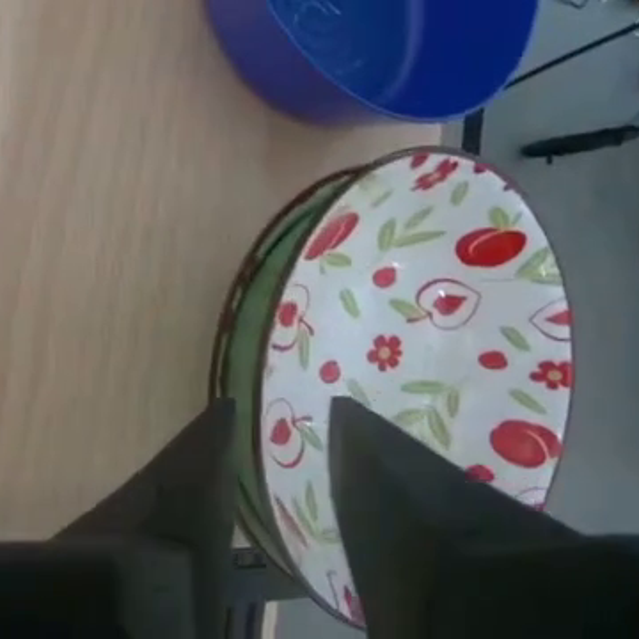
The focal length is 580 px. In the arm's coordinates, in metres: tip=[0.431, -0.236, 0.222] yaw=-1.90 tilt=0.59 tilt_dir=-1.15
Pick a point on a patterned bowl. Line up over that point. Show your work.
Patterned bowl: at (416, 355)
Spot straight below the gripper: (163, 392)
Error right in the picture ≈ 0.074 m
Error up in the picture ≈ 0.010 m
Picture right, in the arm's axes = (cos(yaw), sin(yaw)) = (cos(-1.90), sin(-1.90)) = (-0.323, -0.946)
Picture up, in the arm's axes = (-sin(yaw), cos(yaw)) = (0.946, -0.323)
Move = error right × picture right + error up × picture up = 0.074 × (-0.323, -0.946) + 0.010 × (0.946, -0.323) = (-0.014, -0.073) m
Target = tip + move = (0.431, -0.236) + (-0.014, -0.073) = (0.417, -0.309) m
Length of the move = √((-0.014)² + (-0.073)²) = 0.074 m
Lined up before moving (within 0.02 m)? 0.074 ≥ 0.02, so no
